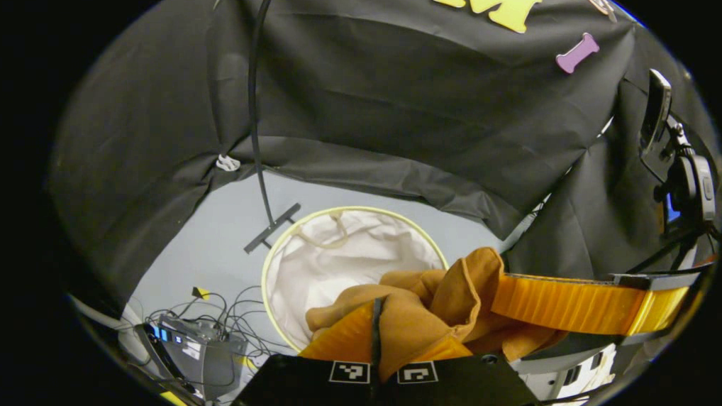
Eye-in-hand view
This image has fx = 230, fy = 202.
- the pale grey floor at (218, 228) ↔ the spot at (259, 329) distance: 57 cm
- sensor-to-pale grey floor at (218, 228) distance: 98 cm
- the spot at (371, 159) depth estimate: 101 cm
- farther from viewpoint the spot at (481, 189) vs the spot at (540, 232): the spot at (481, 189)
